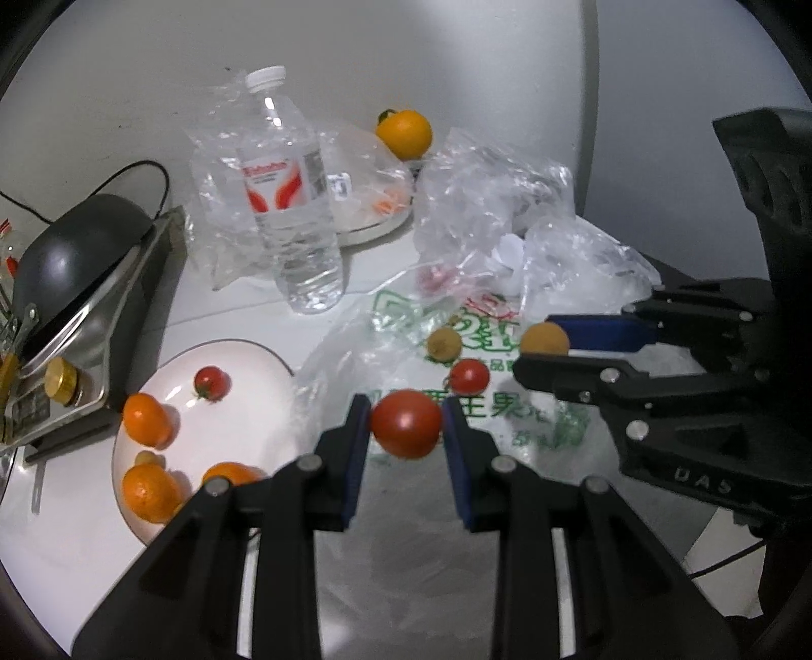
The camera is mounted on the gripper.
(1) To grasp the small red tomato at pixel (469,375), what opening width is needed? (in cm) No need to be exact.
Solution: 3cm
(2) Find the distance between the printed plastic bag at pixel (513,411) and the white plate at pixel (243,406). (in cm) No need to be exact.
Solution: 20cm
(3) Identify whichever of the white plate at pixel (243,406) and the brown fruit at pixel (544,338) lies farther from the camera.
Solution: the white plate
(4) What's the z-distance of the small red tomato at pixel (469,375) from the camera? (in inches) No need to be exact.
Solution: 8in
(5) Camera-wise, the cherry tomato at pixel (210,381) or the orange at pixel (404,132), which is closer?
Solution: the cherry tomato
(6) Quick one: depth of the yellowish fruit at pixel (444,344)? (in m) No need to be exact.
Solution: 0.23m
